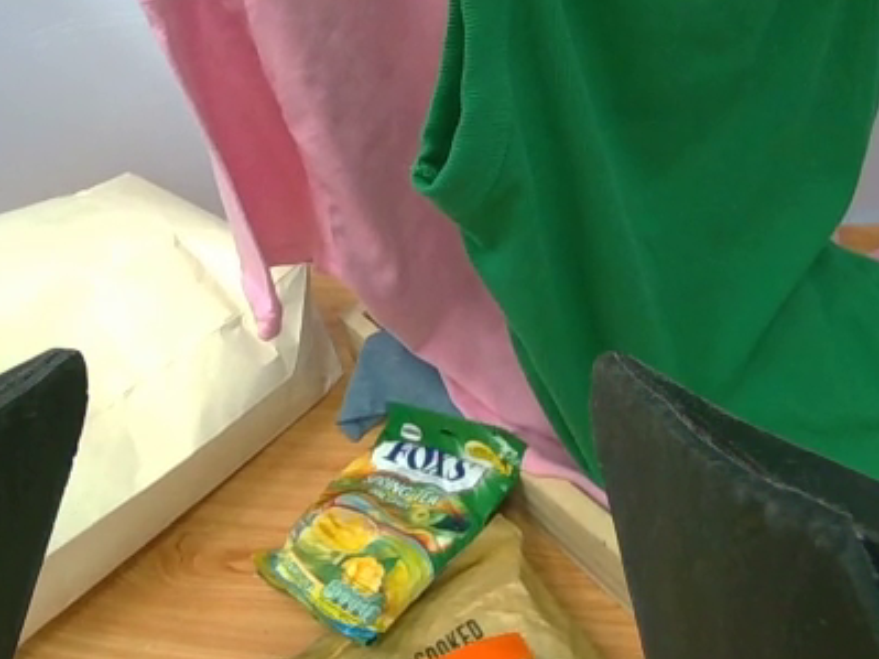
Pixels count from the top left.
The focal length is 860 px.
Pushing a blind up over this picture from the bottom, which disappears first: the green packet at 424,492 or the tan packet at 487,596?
The tan packet.
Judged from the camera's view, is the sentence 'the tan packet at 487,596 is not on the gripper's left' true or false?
True.
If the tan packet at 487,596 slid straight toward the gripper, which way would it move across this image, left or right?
Left.
